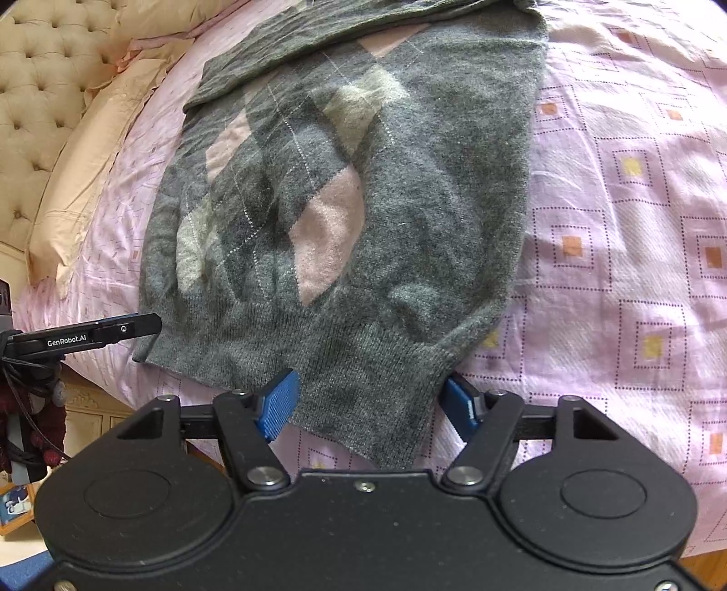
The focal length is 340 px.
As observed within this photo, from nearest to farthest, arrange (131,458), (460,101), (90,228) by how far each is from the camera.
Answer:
(131,458) < (460,101) < (90,228)

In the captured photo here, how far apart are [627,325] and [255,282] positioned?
20.2cm

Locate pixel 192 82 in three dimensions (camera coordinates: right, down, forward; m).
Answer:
(-0.294, -0.365, 0.430)

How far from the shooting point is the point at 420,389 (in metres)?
0.137

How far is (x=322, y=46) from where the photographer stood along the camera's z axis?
25.5cm

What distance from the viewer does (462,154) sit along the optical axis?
160mm

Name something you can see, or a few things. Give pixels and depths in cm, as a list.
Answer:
- beige pillow (91, 159): 53.3 cm

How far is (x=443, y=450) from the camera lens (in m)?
0.135

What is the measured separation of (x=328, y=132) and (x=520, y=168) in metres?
0.129

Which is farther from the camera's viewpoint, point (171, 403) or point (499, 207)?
point (499, 207)

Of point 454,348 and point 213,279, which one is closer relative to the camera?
point 454,348

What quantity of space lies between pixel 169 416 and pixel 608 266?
0.172 metres

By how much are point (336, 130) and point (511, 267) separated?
0.146 m

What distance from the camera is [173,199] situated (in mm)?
290

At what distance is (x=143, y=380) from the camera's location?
0.255m

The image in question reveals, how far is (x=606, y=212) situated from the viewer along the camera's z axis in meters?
0.127

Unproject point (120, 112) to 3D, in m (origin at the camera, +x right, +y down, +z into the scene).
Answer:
(-0.605, -0.457, 0.570)

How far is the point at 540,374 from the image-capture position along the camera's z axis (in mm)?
127
